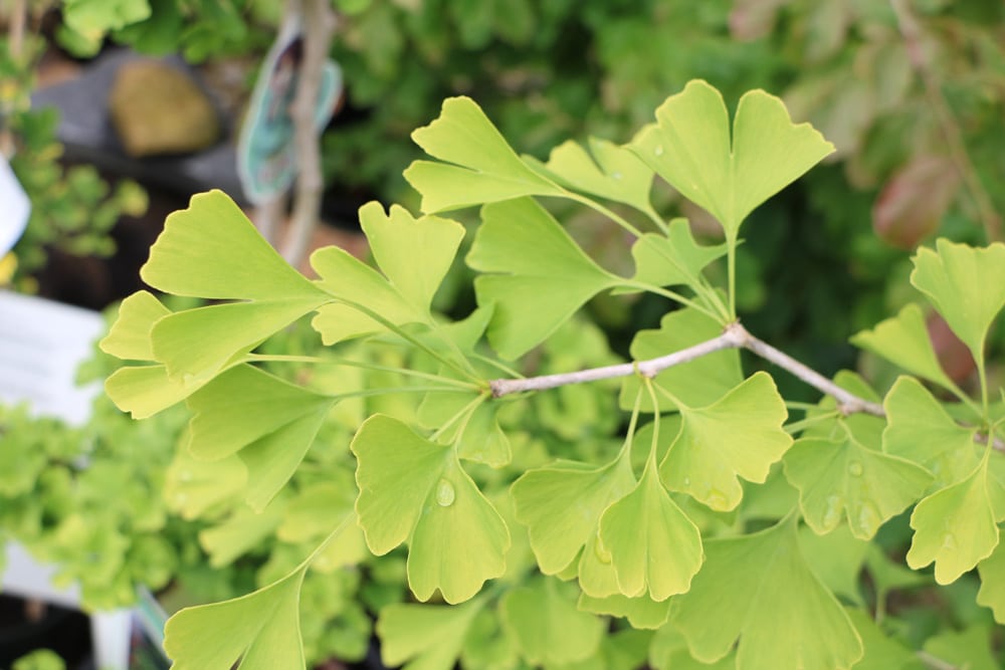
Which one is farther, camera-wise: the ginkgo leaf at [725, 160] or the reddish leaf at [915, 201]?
the reddish leaf
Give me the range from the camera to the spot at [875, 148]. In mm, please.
741 millimetres
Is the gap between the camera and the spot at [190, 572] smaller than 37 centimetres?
no
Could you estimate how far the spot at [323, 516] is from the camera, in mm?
575 millimetres
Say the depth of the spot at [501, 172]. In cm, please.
47.2 centimetres
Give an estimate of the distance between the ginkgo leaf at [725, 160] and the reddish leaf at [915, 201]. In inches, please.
10.2 inches
